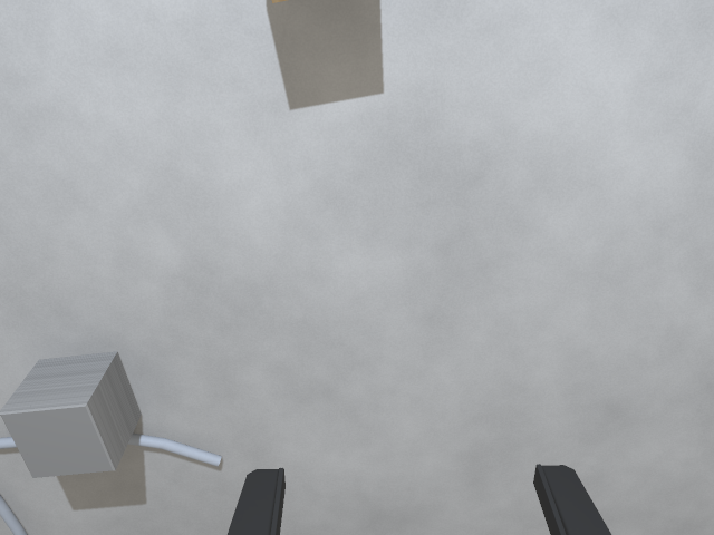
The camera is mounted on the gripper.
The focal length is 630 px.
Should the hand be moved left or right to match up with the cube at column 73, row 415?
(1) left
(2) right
(1)
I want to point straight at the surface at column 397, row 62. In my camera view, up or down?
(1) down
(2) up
(2)
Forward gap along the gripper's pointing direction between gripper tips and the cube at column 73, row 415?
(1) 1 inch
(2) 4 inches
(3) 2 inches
(2)
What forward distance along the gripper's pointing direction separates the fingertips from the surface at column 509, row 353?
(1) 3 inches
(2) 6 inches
(2)
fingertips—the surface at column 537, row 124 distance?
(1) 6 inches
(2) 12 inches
(1)
